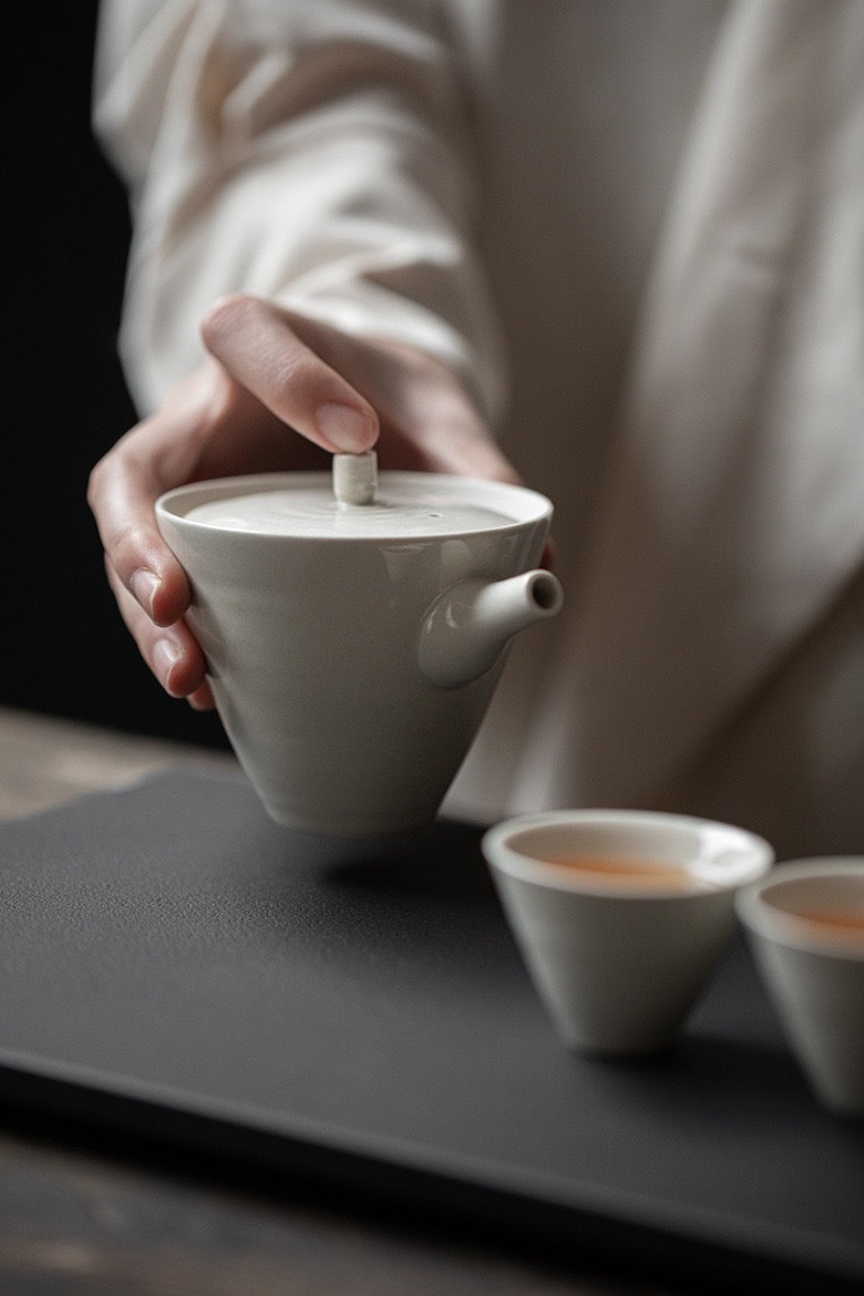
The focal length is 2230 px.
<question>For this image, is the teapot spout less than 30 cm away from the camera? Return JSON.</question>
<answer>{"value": false}</answer>
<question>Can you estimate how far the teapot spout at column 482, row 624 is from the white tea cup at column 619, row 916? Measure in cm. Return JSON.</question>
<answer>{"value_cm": 10.1}</answer>
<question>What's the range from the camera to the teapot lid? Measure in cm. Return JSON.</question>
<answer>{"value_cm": 55.7}</answer>
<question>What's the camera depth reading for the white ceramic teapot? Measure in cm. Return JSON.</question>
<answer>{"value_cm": 52.6}</answer>
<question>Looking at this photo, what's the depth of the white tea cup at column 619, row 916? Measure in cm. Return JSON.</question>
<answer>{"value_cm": 44.9}</answer>
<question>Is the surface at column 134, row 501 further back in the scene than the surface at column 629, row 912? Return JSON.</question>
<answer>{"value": true}</answer>
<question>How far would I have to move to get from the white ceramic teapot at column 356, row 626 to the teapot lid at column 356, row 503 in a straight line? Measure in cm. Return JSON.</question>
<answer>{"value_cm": 4.4}</answer>
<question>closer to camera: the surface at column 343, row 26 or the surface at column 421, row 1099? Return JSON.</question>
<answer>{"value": "surface at column 421, row 1099"}</answer>
